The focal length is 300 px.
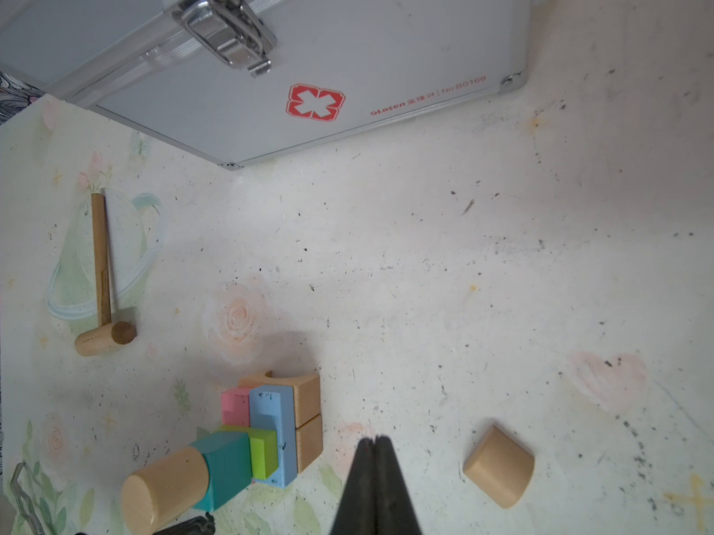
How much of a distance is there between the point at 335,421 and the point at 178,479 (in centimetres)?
11.0

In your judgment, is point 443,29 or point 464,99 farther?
point 464,99

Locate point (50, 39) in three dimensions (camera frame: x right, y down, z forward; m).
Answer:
(-0.137, -0.096, 0.150)

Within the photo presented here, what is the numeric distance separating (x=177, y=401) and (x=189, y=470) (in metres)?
0.19

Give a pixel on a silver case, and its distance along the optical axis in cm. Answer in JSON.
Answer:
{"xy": [278, 92], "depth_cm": 18.7}

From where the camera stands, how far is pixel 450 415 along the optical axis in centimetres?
19.5

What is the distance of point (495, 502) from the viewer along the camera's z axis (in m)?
0.17

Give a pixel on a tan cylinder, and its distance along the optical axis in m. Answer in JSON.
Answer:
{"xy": [162, 491], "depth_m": 0.149}

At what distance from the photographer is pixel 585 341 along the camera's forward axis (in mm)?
164

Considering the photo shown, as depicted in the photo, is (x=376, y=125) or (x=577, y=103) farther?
(x=376, y=125)

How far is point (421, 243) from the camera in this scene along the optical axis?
0.692ft

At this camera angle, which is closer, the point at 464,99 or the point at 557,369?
the point at 557,369

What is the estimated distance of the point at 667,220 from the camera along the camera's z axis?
0.15 m

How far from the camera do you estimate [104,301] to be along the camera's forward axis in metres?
0.36

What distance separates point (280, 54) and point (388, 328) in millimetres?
166

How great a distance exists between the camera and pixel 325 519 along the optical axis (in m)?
0.23

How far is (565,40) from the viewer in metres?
0.18

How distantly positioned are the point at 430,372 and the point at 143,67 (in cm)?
23.3

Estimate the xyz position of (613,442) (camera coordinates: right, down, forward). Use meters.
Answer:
(0.144, 0.092, 0.155)
